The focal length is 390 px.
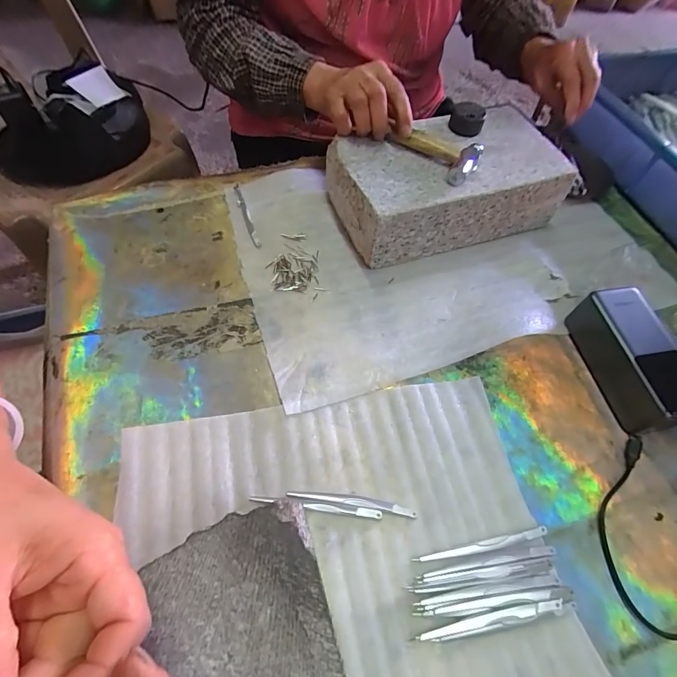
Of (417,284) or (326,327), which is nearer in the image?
(326,327)

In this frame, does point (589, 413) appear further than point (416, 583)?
Yes

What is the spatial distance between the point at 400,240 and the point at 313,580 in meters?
0.316

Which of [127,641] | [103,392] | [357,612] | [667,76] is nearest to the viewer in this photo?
[127,641]

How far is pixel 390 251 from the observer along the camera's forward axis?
41.8 centimetres

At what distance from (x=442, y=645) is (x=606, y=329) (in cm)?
30.7

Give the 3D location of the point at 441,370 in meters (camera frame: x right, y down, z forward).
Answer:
(0.099, 0.031, 0.374)

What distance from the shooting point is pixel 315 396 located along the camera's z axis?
0.352 m

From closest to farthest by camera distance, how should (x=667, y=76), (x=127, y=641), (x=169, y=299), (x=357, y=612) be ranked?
1. (x=127, y=641)
2. (x=357, y=612)
3. (x=169, y=299)
4. (x=667, y=76)

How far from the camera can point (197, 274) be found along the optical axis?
0.418 meters

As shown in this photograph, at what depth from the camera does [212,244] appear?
44.6 cm

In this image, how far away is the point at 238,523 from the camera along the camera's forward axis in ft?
0.806

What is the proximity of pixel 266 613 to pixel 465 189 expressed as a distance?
1.290 ft

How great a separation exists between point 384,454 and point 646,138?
506mm

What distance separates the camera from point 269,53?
18.74 inches

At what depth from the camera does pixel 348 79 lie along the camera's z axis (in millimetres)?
406

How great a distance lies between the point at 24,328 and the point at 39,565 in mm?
608

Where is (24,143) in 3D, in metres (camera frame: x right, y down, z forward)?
(-0.607, -0.379, 0.752)

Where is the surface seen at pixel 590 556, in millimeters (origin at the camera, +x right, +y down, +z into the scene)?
(195, 169, 300)

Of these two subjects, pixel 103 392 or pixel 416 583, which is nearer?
pixel 416 583

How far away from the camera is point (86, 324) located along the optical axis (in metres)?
0.377

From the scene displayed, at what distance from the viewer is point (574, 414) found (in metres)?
0.362

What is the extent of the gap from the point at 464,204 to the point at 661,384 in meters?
0.239
